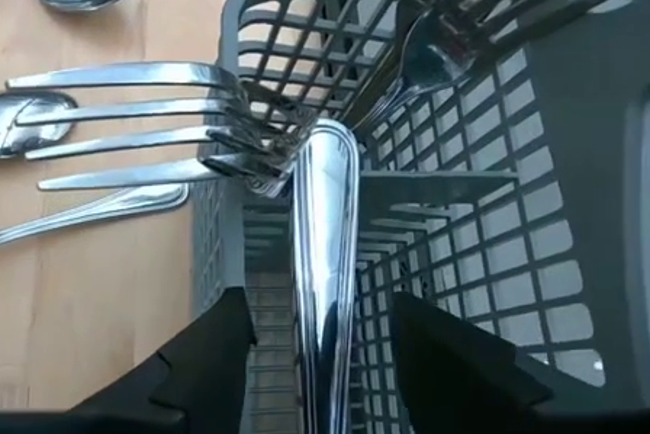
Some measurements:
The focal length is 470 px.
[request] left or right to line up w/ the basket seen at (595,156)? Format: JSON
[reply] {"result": "right"}
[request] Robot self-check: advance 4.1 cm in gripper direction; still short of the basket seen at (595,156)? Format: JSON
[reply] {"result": false}
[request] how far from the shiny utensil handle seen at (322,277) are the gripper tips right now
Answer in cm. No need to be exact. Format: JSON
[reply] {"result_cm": 1}
